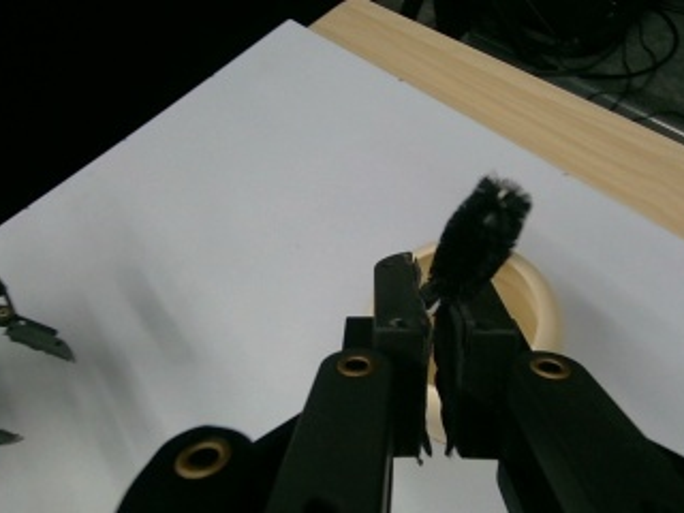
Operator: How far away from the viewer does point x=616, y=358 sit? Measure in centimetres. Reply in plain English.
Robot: The camera sees point x=616, y=358 at a depth of 28.5 cm.
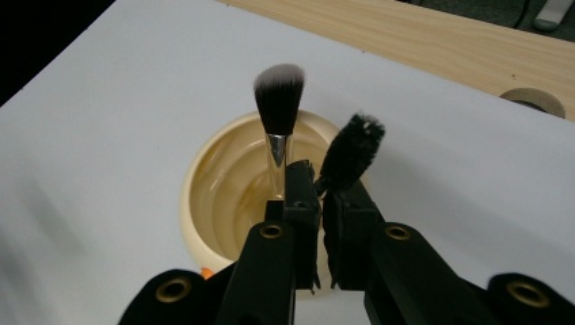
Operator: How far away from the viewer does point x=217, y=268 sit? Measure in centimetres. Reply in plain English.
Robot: The camera sees point x=217, y=268 at a depth of 13.5 cm.
